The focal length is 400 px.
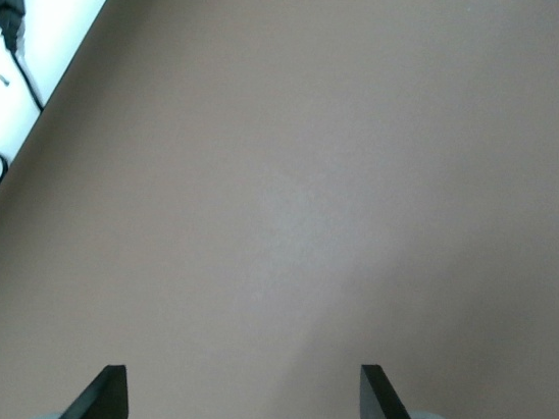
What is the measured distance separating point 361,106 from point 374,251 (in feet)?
0.462

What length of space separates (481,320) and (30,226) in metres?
0.489

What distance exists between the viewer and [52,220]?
44.9cm

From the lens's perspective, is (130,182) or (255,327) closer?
(255,327)

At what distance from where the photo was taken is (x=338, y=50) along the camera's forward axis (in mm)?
401

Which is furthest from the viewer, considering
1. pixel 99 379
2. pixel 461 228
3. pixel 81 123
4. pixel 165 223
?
pixel 81 123

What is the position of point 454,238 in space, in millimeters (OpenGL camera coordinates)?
(157, -26, -358)

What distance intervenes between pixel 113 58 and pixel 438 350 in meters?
0.461

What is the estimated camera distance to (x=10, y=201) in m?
0.464

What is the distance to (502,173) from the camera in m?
0.356

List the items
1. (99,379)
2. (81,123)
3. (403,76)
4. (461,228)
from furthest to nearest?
1. (81,123)
2. (403,76)
3. (461,228)
4. (99,379)

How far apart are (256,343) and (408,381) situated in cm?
14.4

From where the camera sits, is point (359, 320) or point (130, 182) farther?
point (130, 182)

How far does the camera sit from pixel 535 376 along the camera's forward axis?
1.086 ft

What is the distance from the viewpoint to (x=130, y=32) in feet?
1.494

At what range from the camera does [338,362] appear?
36.6cm

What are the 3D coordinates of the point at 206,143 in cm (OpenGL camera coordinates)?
(-7.7, 7.0, -42.0)

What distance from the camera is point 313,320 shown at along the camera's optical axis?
375 millimetres

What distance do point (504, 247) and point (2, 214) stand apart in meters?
0.544

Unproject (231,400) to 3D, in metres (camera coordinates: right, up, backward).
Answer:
(-0.048, -0.189, -0.383)

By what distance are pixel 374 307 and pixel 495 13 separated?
29.3cm

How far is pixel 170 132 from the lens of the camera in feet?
1.412
